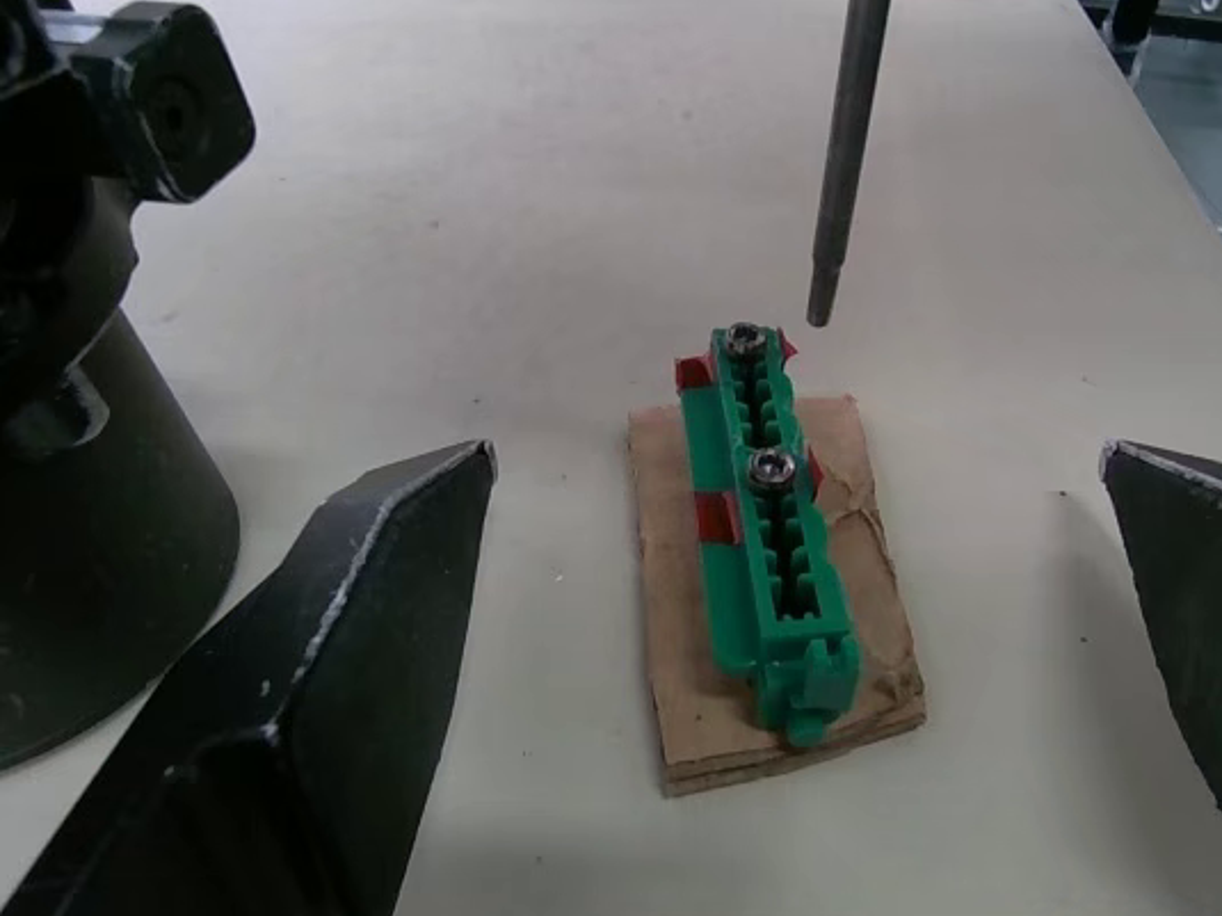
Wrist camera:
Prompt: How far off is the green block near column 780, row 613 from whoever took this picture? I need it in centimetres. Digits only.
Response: 8.9

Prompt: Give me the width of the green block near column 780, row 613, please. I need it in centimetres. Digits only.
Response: 1.4

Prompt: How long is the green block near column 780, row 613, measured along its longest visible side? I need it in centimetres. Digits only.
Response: 4.7

